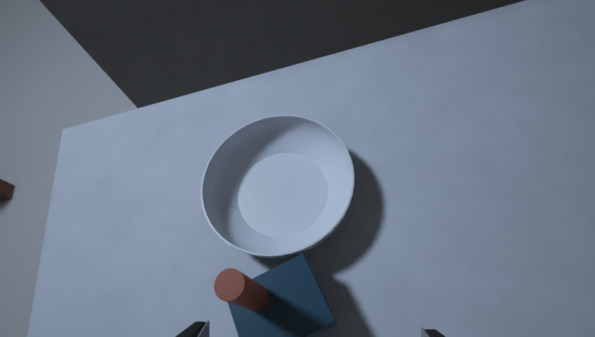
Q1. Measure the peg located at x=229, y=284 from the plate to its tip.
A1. 6.8 cm.

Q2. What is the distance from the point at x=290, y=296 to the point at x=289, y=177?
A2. 13.8 cm.

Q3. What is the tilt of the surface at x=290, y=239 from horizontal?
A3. 29 deg.

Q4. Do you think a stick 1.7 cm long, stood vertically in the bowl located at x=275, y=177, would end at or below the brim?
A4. Yes.

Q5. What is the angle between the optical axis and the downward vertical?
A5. 29 deg.

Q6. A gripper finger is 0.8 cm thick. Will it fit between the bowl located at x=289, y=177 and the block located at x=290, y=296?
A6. No.

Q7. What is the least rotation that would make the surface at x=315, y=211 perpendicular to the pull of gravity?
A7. 0 deg.

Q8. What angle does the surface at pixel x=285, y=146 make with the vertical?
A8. 60 deg.

